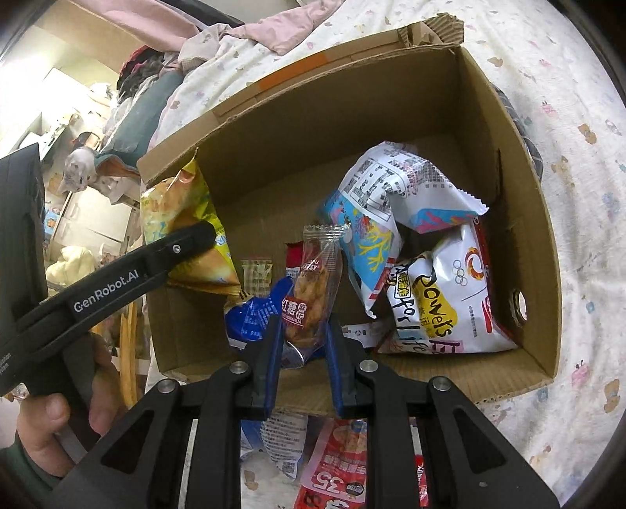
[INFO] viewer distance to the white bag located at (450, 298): 10.3 cm
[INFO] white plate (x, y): not in the image
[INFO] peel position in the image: not in the image
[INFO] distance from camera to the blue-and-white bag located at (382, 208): 10.5 cm
